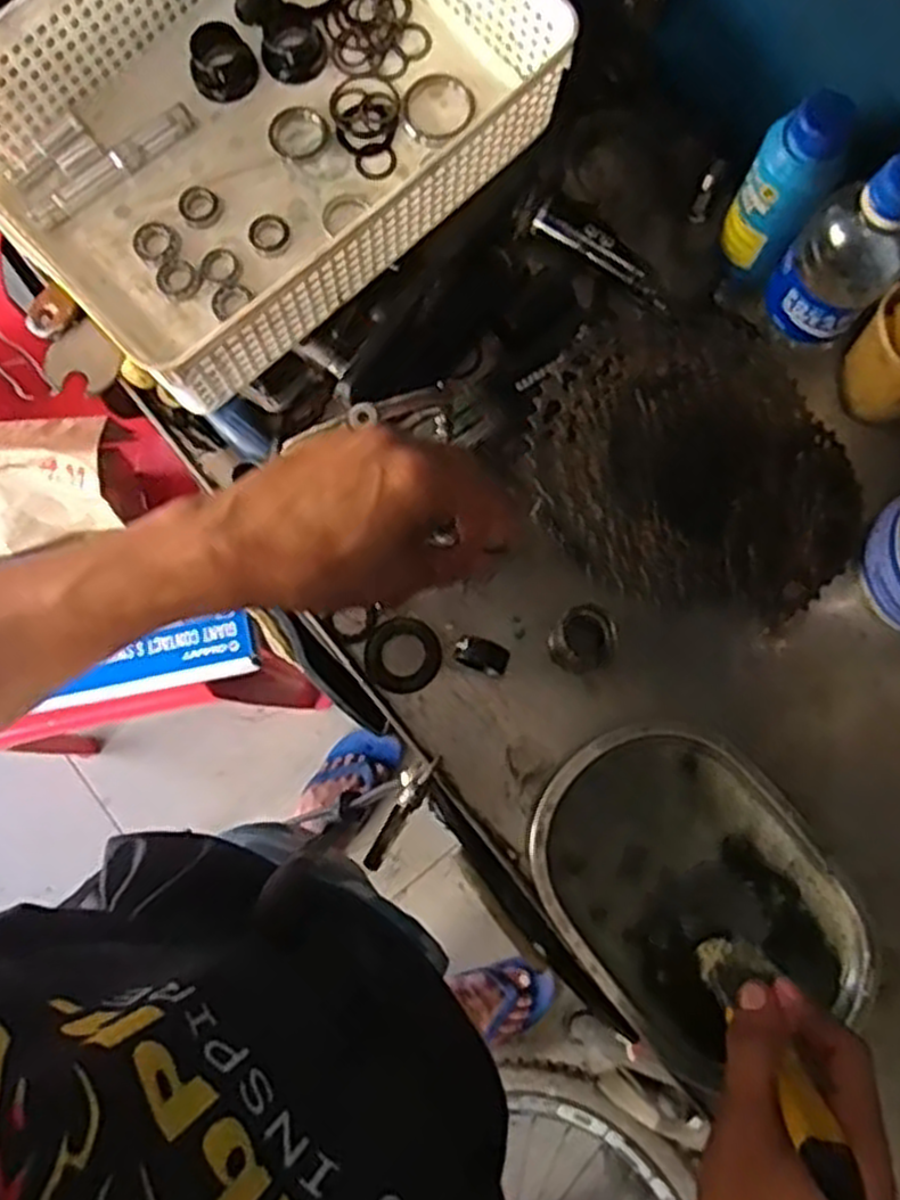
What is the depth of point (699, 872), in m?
0.514
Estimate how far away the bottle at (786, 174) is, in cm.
53.0
